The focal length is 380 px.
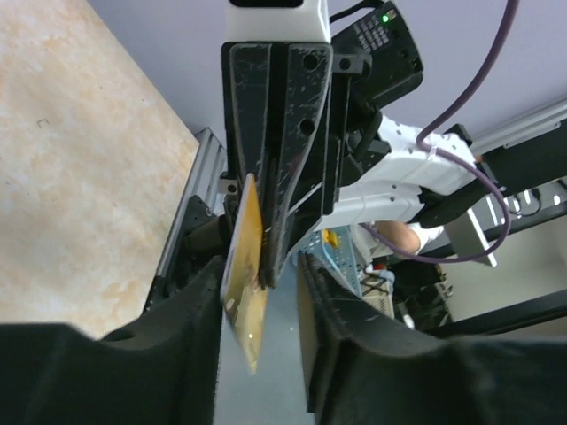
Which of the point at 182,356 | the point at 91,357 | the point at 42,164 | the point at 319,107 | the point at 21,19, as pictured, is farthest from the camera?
the point at 21,19

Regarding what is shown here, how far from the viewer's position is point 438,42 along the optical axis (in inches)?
25.66

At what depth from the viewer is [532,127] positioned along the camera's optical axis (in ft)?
2.49

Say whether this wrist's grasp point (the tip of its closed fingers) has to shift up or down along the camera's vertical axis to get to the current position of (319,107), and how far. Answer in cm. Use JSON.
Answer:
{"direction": "up", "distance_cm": 7.3}

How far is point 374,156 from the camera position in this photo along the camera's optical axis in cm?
36.2

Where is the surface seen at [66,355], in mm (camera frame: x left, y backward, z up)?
(19, -32, -12)

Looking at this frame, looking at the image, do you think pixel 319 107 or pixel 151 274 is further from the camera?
pixel 151 274

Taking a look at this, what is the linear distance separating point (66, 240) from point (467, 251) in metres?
1.00

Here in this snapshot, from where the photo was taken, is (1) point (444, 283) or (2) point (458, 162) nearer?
(2) point (458, 162)

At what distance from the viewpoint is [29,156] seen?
355mm

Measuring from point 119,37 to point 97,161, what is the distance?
0.32 meters

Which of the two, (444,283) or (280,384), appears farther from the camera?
(444,283)

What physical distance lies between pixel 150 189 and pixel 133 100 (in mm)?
151

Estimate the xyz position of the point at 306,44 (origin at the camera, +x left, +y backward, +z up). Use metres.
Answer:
(-0.011, -0.194, 0.085)

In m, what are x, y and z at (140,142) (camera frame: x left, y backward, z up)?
(0.203, -0.531, 0.100)

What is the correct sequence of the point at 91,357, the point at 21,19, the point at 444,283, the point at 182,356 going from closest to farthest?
the point at 91,357, the point at 182,356, the point at 21,19, the point at 444,283

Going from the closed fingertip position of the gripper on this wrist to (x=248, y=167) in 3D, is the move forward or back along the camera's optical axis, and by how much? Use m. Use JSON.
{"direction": "forward", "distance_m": 0.044}

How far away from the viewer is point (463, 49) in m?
0.66

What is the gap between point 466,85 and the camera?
705 mm

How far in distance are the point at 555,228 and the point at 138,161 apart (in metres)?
5.08

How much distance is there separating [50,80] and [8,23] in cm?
6.8

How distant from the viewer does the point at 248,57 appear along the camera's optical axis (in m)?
0.20

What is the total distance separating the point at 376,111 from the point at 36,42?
1.285 feet

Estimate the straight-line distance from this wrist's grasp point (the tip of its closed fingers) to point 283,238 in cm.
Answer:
4.8

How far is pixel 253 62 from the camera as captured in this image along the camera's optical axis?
19.8cm

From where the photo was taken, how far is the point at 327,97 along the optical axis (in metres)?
0.21

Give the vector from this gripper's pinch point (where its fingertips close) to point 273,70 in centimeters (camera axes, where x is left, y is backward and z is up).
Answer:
(-0.1, -5.2, 9.4)
